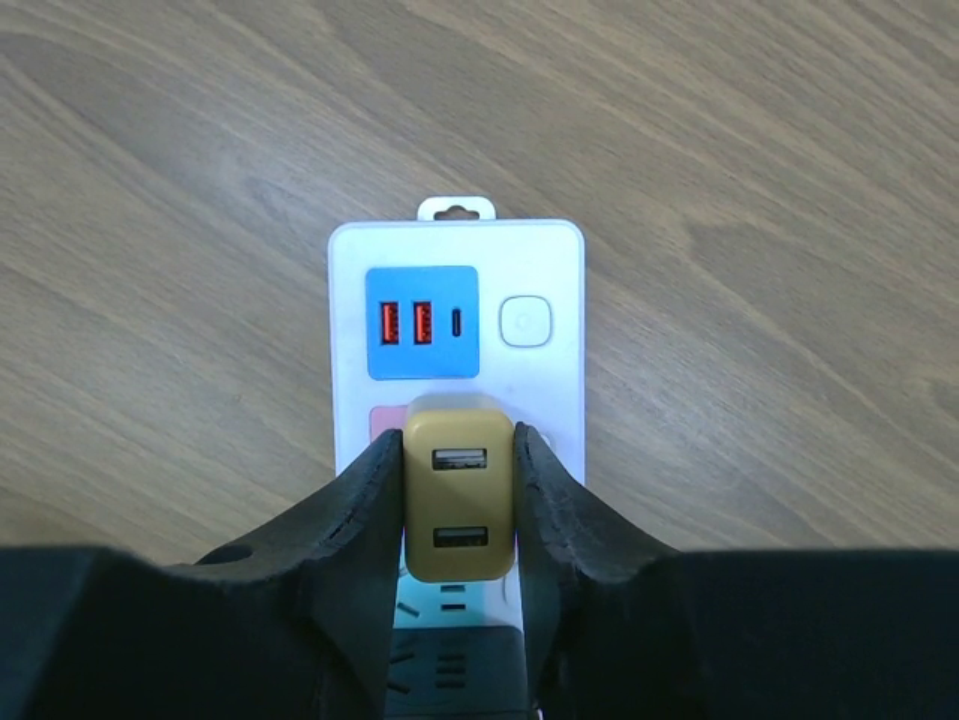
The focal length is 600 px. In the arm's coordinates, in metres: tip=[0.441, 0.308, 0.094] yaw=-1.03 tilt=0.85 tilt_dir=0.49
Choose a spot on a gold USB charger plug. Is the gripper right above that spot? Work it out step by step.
Gold USB charger plug: at (457, 435)
Spot straight below the gripper: (461, 440)
Gap right in the picture ≈ -0.001 m
Gap up in the picture ≈ 0.002 m
Picture right, in the arm's axes = (cos(yaw), sin(yaw)) = (cos(-1.03), sin(-1.03)) = (0.515, -0.857)
Picture up, in the arm's axes = (-sin(yaw), cos(yaw)) = (0.857, 0.515)
Move = gap right × picture right + gap up × picture up = -0.001 × (0.515, -0.857) + 0.002 × (0.857, 0.515) = (0.001, 0.002) m
Target = tip + move = (0.441, 0.308) + (0.001, 0.002) = (0.442, 0.310) m
Length of the move = √(0.001² + 0.002²) = 0.002 m
Lined up (within 0.02 m)? 0.002 < 0.02, so yes
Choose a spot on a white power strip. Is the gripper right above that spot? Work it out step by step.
White power strip: at (421, 326)
Spot straight below the gripper: (461, 440)
Gap right in the picture ≈ -0.011 m
Gap up in the picture ≈ 0.030 m
Picture right, in the arm's axes = (cos(yaw), sin(yaw)) = (cos(-1.03), sin(-1.03)) = (0.515, -0.857)
Picture up, in the arm's axes = (-sin(yaw), cos(yaw)) = (0.857, 0.515)
Move = gap right × picture right + gap up × picture up = -0.011 × (0.515, -0.857) + 0.030 × (0.857, 0.515) = (0.020, 0.025) m
Target = tip + move = (0.441, 0.308) + (0.020, 0.025) = (0.461, 0.333) m
Length of the move = √(0.020² + 0.025²) = 0.032 m
Lined up (within 0.02 m)? 0.032 ≥ 0.02, so no
